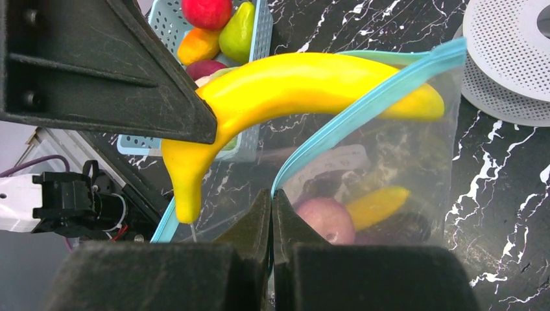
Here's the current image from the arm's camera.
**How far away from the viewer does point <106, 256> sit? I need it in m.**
Roughly 0.033 meters from the viewpoint.

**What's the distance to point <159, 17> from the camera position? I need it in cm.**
50.5 centimeters, roughly.

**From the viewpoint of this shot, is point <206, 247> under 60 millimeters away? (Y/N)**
Y.

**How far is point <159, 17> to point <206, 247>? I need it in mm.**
The distance is about 577 millimeters.

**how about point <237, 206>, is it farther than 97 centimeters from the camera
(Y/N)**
N.

